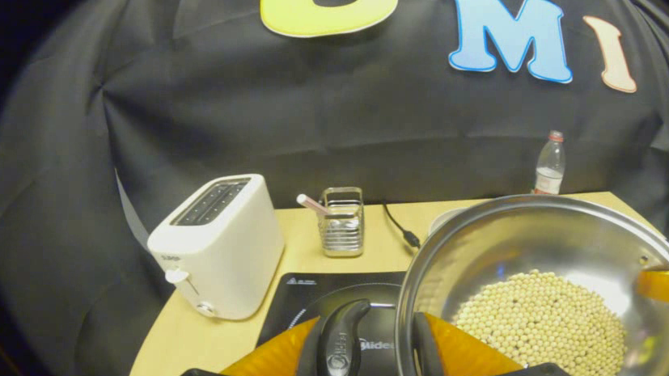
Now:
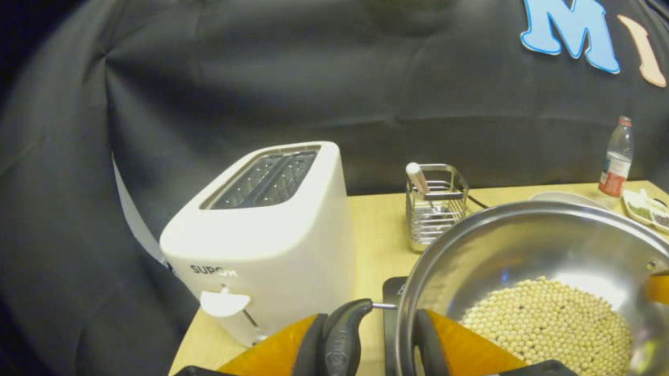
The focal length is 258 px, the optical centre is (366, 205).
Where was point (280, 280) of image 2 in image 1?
[202, 265]
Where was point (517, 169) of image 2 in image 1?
[446, 184]
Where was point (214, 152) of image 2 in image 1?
[195, 172]
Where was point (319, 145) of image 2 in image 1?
[250, 178]
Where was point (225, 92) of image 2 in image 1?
[197, 127]
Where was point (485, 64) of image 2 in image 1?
[409, 91]
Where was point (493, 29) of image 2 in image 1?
[420, 52]
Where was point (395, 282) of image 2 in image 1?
[289, 276]
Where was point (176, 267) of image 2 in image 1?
[155, 257]
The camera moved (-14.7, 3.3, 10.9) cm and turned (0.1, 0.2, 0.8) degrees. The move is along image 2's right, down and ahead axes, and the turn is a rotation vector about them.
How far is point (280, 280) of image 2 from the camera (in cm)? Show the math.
Match in image 1: (202, 265)
Lens distortion: too large to triangulate
Estimated depth ≈ 15.5 cm
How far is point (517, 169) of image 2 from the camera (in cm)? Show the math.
Match in image 1: (446, 184)
Lens distortion: too large to triangulate
Estimated depth ≈ 51.6 cm
